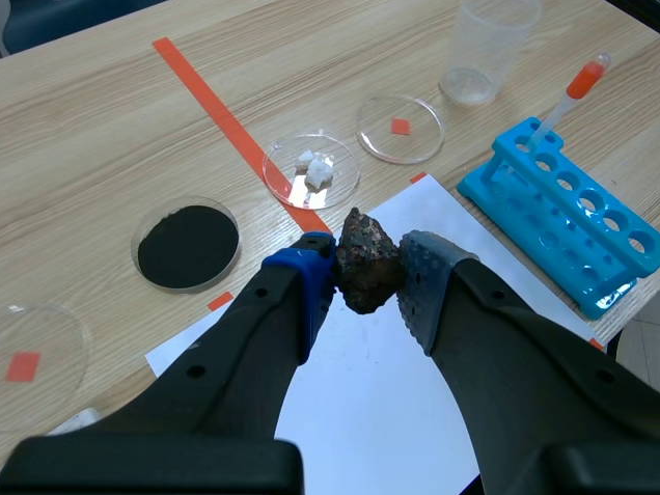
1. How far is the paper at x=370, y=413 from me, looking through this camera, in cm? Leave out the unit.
29.2
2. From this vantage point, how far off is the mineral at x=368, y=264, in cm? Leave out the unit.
13.4
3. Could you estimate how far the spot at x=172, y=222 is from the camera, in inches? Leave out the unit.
14.0
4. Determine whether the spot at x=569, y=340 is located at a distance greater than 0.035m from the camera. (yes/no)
Yes
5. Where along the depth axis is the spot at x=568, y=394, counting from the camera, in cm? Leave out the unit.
7.1
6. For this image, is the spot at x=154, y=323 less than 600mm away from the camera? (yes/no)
Yes
